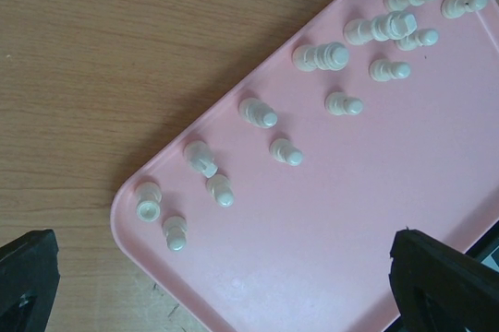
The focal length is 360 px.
the pink tray near x=287, y=264 relative to the jaws, all three axes please Answer: I'd say 4.7 cm right, 13.4 cm down and 12.4 cm forward.
How far would the fingers have to move in a straight line to touch the small cream pawn near x=383, y=69? Answer: It measures 20.0 cm.
